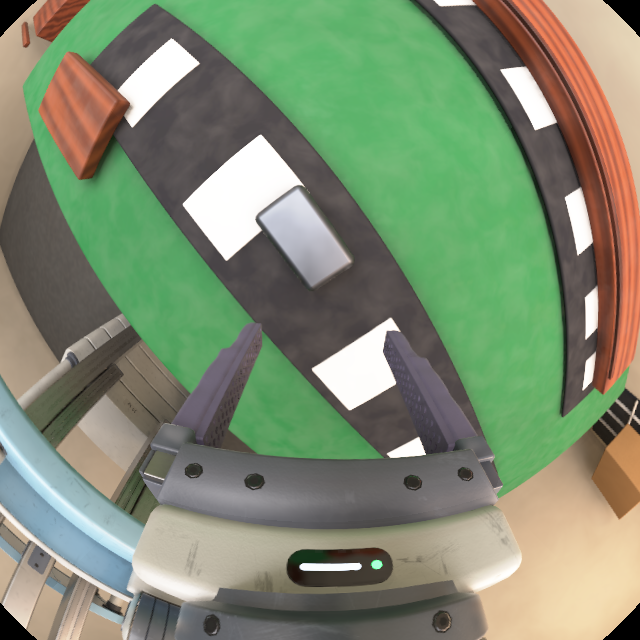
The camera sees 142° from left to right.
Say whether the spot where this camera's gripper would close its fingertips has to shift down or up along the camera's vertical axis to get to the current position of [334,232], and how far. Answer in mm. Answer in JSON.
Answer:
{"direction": "up", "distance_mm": 97}

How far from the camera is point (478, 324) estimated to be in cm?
32.4

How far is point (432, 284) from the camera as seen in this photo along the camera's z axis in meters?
0.304

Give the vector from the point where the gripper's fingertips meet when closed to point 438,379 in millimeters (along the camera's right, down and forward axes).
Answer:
(53, 16, -58)

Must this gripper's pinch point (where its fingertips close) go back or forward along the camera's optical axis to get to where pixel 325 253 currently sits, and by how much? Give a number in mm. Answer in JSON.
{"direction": "forward", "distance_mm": 78}

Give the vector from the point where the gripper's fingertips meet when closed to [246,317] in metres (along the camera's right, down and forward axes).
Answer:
(-0.097, -0.015, 0.153)

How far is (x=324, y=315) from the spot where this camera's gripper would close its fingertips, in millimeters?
136

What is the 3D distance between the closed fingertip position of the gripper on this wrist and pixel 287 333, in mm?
150

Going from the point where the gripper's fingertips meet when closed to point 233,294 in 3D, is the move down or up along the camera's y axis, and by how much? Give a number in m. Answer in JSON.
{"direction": "up", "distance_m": 0.042}

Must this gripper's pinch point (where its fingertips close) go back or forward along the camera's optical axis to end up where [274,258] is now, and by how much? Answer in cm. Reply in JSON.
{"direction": "forward", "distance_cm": 11.0}

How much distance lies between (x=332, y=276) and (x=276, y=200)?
0.094 metres

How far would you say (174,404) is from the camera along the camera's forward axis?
2.397 feet

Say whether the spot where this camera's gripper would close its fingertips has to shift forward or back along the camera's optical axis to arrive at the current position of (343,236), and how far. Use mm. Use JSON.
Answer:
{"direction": "forward", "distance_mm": 101}

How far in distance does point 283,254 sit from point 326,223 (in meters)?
0.052

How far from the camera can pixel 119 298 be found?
30.9 cm

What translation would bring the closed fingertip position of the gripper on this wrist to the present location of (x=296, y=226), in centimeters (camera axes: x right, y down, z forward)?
(-2.5, -10.2, 6.7)

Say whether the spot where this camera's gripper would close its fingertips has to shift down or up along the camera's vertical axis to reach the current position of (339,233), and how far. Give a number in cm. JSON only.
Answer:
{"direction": "up", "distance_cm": 10.6}

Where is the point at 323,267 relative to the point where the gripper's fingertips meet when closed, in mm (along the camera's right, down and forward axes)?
(1, -64, 84)

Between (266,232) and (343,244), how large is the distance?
76mm

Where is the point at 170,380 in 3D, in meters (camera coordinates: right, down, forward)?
(-0.520, 0.210, 0.775)
